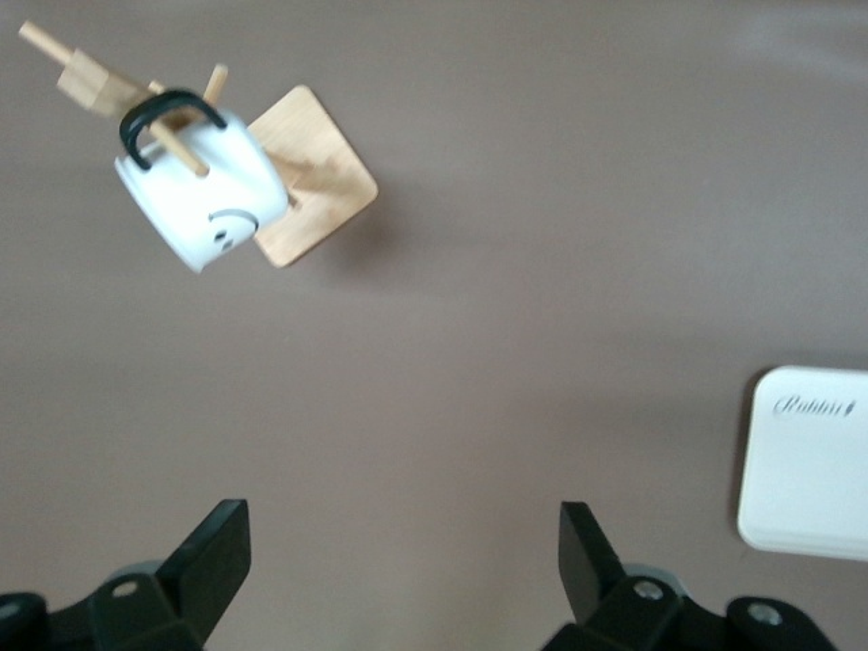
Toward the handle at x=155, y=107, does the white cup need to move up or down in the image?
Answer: up
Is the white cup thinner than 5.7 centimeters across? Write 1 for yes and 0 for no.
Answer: 0
